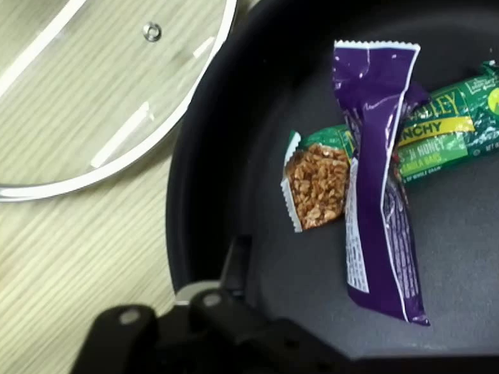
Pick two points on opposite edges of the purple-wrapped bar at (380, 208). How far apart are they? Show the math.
Actual size ~ 13.7 cm
Edge pixels: (380, 41), (380, 312)
Size in the image = 312 - 41 = 271 px
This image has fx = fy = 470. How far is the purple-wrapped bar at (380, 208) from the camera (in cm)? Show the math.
Depth = focal length * actual size / size in the image = 470 * 13.7 / 271 = 23.8 cm
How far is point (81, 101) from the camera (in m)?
0.279
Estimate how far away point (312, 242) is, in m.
0.269
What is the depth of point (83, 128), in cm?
27.9
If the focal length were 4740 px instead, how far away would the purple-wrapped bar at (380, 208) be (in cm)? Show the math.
Depth = focal length * actual size / size in the image = 4740 * 13.7 / 271 = 239.6 cm
